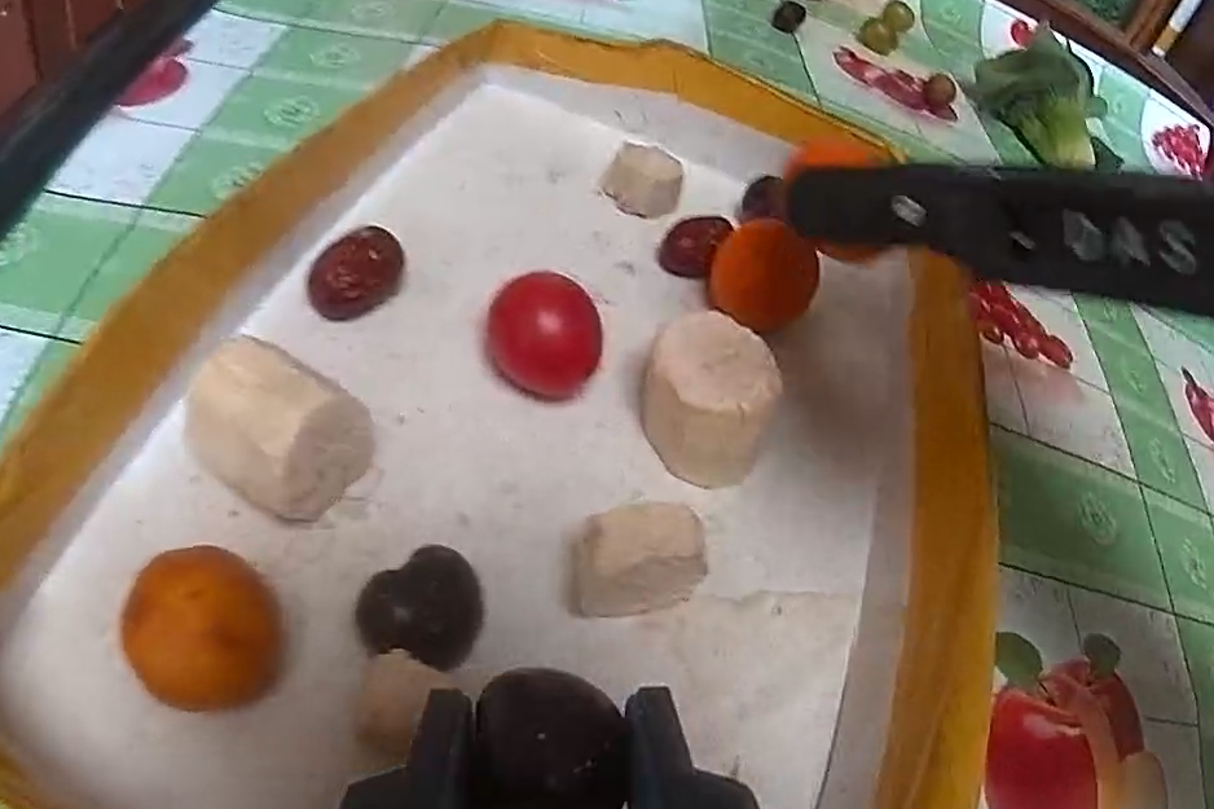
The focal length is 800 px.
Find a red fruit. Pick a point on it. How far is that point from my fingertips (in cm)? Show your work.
Where the fingertips would meet: at (541, 714), depth ~ 13.1 cm
Red fruit: at (544, 337), depth ~ 19.3 cm
Ahead = object depth - fingertip depth = 19.3 - 13.1 = 6.2 cm
Right of the fingertips ~ 0.0 cm
Down from the fingertips ~ -7.7 cm
Total distance = sqrt(ahead**2 + right**2 + down**2) = sqrt(6.2**2 + 0.0**2 + (-7.7)**2) = 9.9 cm
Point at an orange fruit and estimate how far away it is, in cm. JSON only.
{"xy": [199, 623], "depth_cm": 13.1}
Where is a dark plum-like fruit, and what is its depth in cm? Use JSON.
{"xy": [551, 734], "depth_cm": 10.7}
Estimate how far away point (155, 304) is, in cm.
15.9
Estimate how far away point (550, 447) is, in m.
0.201
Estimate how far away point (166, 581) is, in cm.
13.3
